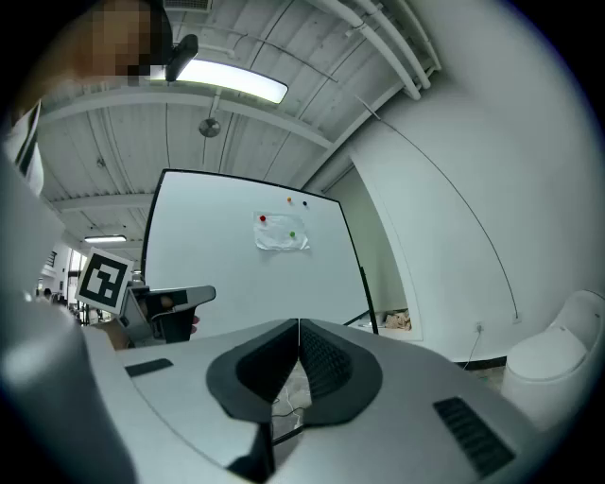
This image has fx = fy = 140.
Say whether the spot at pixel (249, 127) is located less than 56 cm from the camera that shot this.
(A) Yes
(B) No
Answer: B
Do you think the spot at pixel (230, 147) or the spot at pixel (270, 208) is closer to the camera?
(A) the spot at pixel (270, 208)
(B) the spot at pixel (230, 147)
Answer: A
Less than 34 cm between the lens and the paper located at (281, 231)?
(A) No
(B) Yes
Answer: A
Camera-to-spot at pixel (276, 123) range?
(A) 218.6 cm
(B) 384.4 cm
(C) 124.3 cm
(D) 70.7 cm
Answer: C
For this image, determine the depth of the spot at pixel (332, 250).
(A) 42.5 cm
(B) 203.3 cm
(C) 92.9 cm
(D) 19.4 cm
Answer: C
